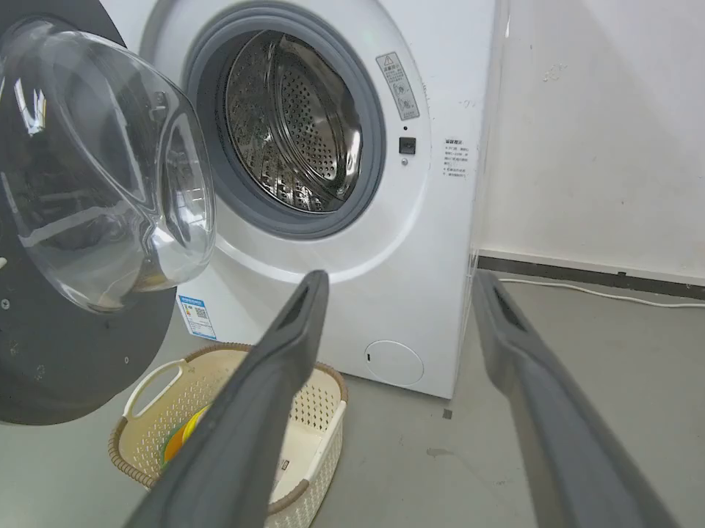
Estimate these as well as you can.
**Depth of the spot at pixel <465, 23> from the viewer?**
368 mm

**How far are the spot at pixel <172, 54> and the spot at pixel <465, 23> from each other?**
434 mm

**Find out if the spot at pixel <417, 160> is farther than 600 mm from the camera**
no

